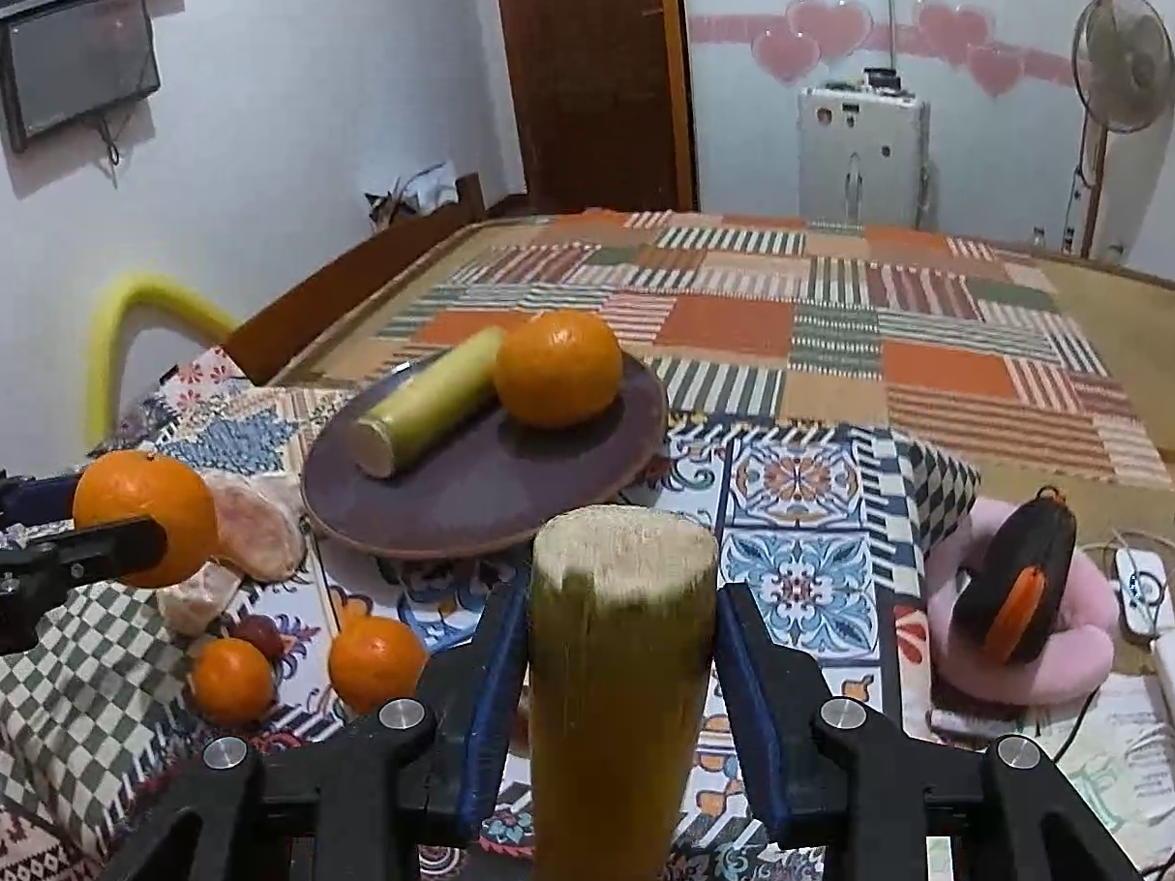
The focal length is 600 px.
> Could you tell me the width of the small orange at pixel <559, 367>?
(A) 1.4 inches
(B) 4.5 inches
(C) 2.5 inches
(D) 8.1 inches
C
> Can you tell me which is farther away, the small orange at pixel <559, 367> or the white appliance?
(A) the white appliance
(B) the small orange
A
